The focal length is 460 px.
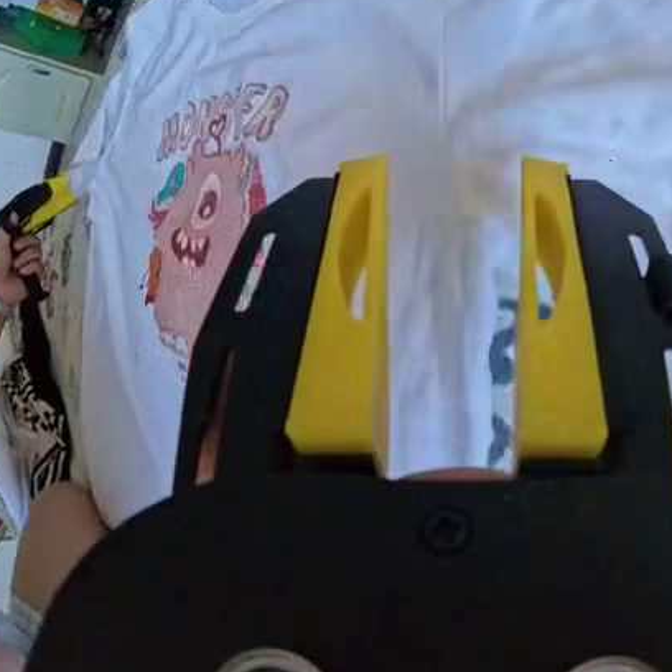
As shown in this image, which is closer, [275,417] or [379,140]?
[275,417]

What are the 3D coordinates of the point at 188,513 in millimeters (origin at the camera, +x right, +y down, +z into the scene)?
(-20, 24, 62)

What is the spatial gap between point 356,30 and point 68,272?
23.35 inches

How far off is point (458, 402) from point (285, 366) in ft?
0.440

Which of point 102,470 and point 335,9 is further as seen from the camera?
point 102,470

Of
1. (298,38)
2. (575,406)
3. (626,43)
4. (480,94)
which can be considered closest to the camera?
(575,406)

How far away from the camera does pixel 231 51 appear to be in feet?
1.054

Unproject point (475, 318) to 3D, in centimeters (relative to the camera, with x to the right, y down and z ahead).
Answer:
(5.7, -0.6, 18.8)

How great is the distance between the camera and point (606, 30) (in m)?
0.131

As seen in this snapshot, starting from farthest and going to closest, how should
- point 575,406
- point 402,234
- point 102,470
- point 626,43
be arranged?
point 102,470, point 402,234, point 626,43, point 575,406

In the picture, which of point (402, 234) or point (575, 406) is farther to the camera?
point (402, 234)

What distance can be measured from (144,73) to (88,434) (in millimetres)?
447

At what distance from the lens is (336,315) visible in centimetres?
8.2

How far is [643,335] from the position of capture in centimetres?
6.7

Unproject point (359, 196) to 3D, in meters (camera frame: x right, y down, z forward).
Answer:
(0.005, -0.030, 0.097)

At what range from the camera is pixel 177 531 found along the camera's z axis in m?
0.060

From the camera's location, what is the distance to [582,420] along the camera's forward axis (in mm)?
63

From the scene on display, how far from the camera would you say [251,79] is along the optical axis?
299mm

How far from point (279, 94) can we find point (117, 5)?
2.440 metres

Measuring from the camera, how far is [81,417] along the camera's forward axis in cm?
61.0

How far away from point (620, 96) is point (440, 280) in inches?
4.27

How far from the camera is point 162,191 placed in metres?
0.395

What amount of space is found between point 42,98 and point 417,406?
2270 mm
